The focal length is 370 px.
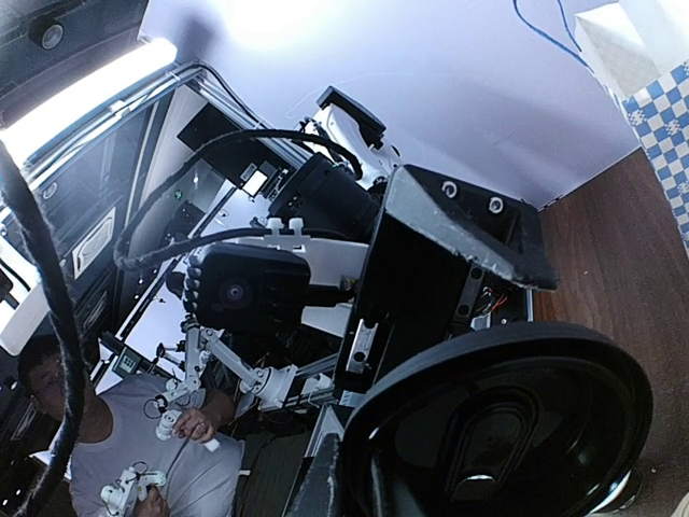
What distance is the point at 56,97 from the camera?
403mm

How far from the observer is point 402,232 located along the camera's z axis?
0.513 ft

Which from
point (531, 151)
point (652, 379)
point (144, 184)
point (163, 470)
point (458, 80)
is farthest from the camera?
point (144, 184)

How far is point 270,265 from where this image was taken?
0.501ft

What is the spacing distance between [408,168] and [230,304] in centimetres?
9.3

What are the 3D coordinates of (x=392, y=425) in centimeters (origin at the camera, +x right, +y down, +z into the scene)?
(1.0, 4.1, 8.1)

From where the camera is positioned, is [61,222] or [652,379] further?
[61,222]

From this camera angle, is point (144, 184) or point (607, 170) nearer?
point (607, 170)

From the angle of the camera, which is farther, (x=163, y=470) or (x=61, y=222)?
(x=61, y=222)

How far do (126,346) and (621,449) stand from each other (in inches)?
133.47

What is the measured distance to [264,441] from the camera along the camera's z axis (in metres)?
1.01

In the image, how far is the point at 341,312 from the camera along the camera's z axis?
0.19 metres

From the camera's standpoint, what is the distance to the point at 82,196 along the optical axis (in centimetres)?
310.7

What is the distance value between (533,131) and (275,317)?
0.62 m

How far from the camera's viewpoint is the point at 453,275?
0.550 feet

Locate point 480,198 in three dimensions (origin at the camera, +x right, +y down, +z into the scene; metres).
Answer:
(0.053, -0.023, 0.142)

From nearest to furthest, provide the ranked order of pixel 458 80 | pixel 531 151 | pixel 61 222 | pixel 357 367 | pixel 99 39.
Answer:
pixel 357 367 < pixel 458 80 < pixel 531 151 < pixel 99 39 < pixel 61 222

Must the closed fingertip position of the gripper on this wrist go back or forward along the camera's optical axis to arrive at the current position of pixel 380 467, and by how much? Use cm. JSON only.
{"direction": "back", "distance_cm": 1.8}

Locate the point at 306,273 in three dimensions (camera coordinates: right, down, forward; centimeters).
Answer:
(-1.9, 0.7, 16.0)

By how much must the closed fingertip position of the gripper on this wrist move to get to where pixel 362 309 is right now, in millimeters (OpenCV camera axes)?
(4, -30, 74)

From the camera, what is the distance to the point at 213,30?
24.05 inches

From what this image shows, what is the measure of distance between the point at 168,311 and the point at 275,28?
3382 mm

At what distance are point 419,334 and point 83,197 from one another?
417.2 cm

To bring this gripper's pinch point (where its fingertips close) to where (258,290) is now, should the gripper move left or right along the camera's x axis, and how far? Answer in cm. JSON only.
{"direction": "left", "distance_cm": 4.1}

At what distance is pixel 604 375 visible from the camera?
0.246 feet

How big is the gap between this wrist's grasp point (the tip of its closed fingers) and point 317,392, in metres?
0.87

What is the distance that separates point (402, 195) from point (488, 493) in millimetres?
114
